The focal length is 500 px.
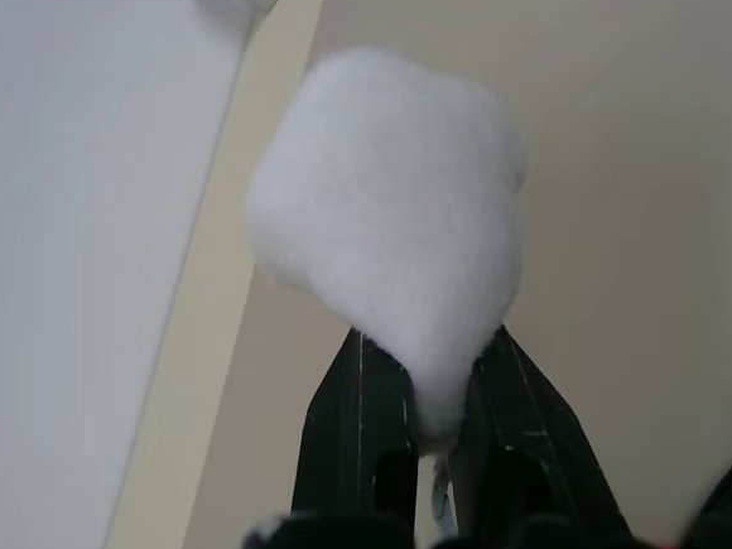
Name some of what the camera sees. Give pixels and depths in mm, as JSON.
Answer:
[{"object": "soft white wad", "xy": [390, 210], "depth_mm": 71}]

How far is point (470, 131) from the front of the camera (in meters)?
0.08

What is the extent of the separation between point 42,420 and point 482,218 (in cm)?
58.6

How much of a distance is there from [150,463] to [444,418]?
1.729 ft

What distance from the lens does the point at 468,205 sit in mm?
70

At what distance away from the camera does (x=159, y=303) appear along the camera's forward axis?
58.1 centimetres

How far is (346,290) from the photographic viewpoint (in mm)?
71

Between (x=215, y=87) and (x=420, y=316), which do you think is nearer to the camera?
(x=420, y=316)

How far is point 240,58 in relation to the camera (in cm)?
63.5

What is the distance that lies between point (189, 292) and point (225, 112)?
0.758 ft

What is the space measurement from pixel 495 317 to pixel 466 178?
0.067ft

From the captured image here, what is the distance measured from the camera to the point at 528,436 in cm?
6.1

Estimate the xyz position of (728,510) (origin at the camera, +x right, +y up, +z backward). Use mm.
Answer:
(83, -54, -112)

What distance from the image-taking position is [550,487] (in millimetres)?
58

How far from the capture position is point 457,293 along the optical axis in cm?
6.6

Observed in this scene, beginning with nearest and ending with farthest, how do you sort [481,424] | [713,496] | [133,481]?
[481,424] < [713,496] < [133,481]

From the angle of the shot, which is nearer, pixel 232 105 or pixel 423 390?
pixel 423 390

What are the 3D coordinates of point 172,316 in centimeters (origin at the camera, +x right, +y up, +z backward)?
(-22.2, -4.8, -58.3)
